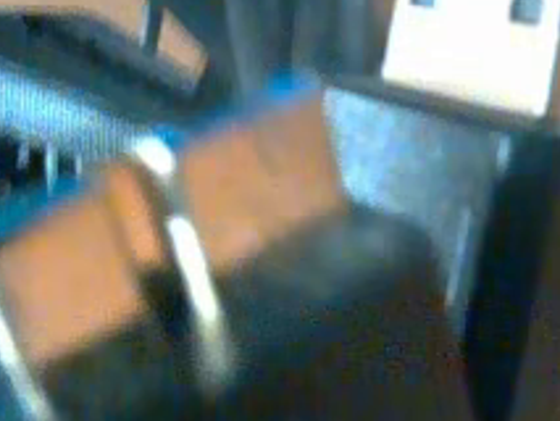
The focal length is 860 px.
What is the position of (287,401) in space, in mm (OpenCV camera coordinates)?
(1, 12, 58)

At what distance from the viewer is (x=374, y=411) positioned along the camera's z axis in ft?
0.200

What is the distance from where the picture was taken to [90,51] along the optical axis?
0.481 ft

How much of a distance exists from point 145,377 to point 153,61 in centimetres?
10.4

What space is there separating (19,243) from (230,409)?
1.7cm

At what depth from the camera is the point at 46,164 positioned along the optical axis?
13.0cm

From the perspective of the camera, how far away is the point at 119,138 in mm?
123

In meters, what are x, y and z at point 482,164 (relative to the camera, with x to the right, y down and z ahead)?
(0.020, -0.005, 0.082)

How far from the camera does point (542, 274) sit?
0.270 ft

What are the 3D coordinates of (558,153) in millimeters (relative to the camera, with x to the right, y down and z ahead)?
(27, -5, 80)

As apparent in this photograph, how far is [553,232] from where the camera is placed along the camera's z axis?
0.268 feet

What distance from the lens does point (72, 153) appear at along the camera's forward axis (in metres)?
0.125

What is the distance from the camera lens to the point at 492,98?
8.9 cm

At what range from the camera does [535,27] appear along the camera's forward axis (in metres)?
0.086
